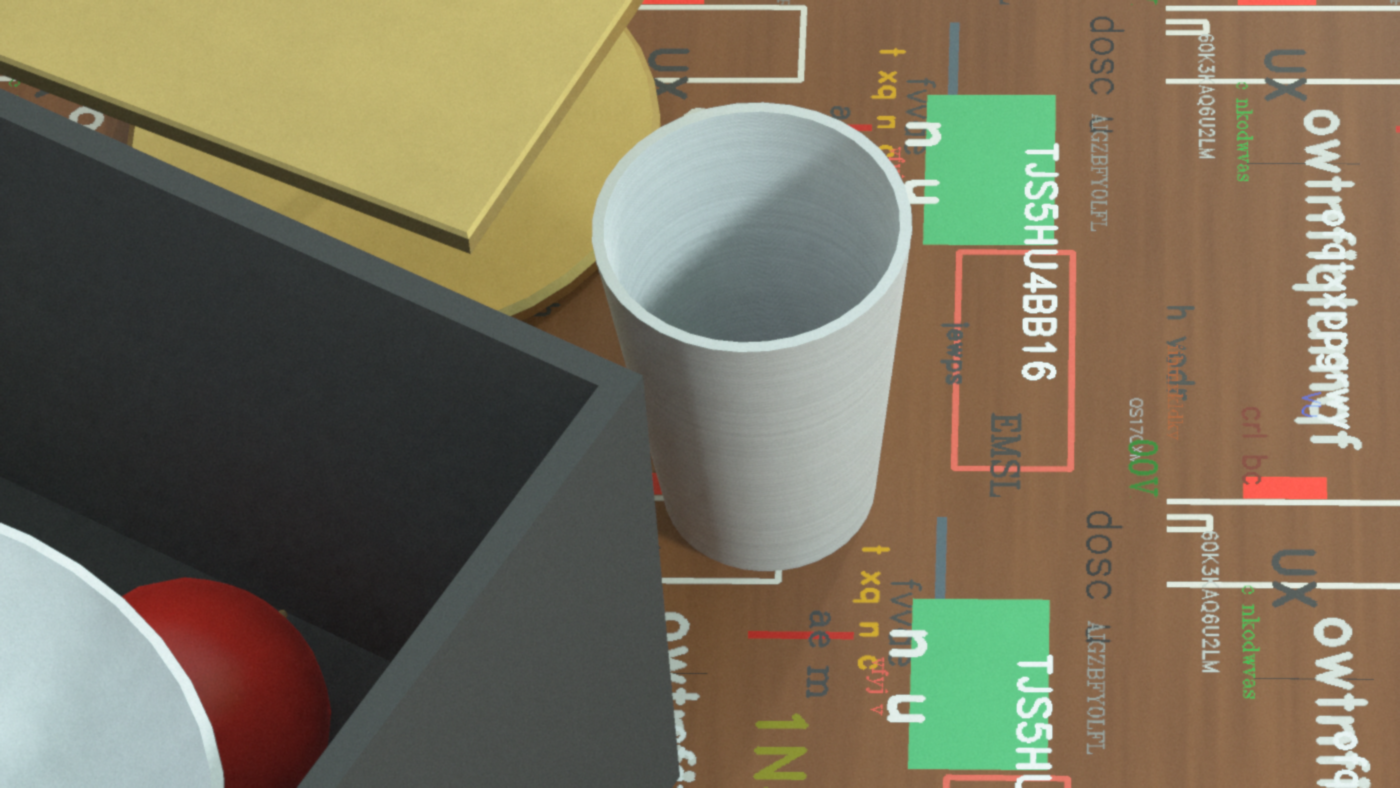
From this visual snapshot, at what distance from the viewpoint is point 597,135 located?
5.587ft

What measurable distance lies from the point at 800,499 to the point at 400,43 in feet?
0.540

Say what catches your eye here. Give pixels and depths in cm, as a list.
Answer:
- cup (758,269): 161.3 cm

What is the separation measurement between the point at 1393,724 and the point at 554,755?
0.759ft

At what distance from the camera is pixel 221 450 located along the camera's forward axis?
1.569 meters

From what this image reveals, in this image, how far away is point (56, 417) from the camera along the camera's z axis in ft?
5.265

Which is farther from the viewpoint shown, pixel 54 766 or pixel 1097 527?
pixel 1097 527

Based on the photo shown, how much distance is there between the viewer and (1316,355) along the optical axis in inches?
65.11

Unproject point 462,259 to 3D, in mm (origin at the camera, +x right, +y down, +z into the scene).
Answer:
(-65, -37, 1678)

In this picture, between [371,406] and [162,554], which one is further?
[162,554]

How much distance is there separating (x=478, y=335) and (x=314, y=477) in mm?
111

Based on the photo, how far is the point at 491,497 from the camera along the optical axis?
1511mm

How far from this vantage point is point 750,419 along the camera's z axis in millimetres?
1552

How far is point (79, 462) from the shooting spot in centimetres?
161.6

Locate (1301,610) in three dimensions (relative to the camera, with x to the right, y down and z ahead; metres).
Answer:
(0.158, 0.057, 1.603)

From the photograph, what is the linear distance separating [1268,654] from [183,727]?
32.0cm

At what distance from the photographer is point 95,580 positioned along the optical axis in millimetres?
1435

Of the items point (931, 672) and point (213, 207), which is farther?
point (931, 672)
